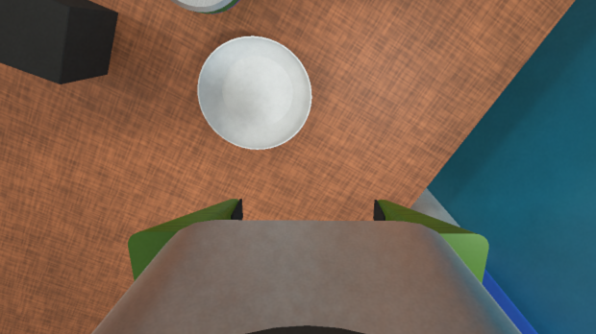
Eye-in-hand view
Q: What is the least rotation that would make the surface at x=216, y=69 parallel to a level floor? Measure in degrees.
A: 42
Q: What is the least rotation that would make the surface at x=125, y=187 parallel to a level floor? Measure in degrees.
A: 0
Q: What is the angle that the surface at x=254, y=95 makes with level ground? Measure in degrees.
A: 0
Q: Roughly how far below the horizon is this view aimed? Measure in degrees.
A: 66
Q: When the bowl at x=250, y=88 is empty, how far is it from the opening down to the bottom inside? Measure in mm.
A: 22
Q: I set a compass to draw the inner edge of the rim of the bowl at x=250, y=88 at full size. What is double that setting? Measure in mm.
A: 111
